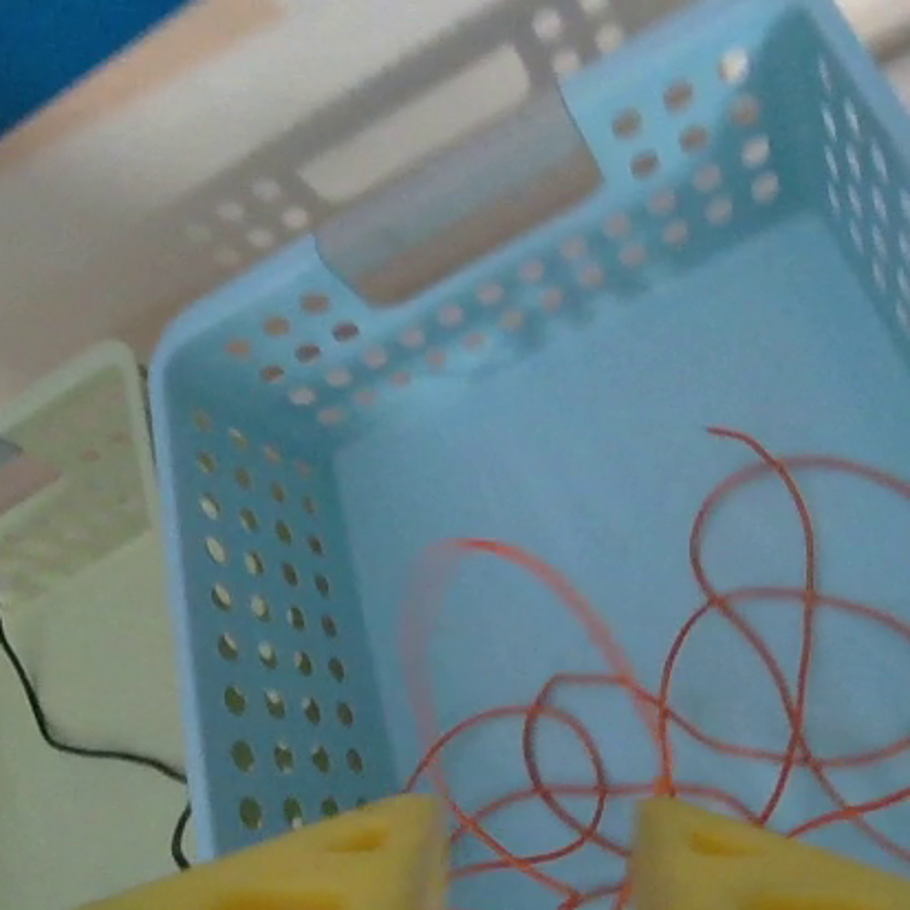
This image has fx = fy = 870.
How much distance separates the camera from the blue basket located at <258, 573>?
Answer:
0.261 m.
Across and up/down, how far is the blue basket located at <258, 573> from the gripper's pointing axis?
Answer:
Left: 0.084 m / down: 0.057 m.
